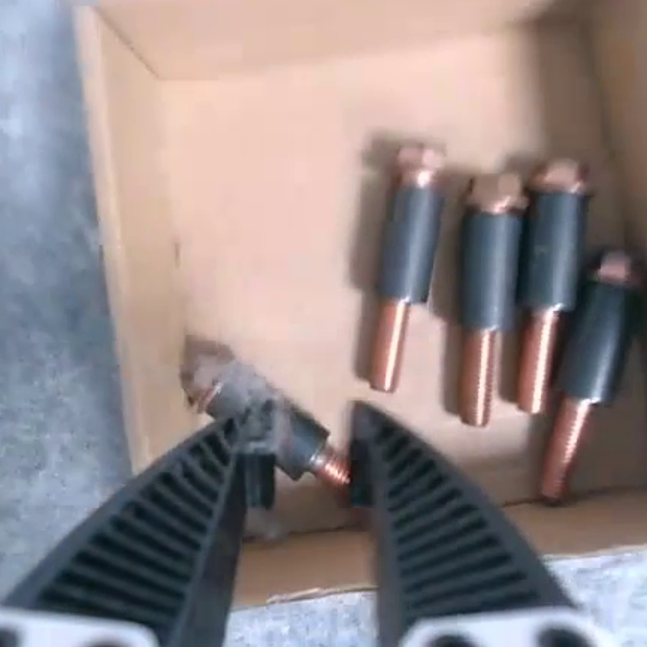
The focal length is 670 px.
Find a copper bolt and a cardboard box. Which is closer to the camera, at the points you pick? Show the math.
Copper bolt: at (574, 411), depth ≈ 19.8 cm
Cardboard box: at (248, 97), depth ≈ 21.9 cm
Depths: 19.8 < 21.9
Answer: copper bolt
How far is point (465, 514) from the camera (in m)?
0.096
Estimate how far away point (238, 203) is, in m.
0.217
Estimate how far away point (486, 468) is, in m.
0.209
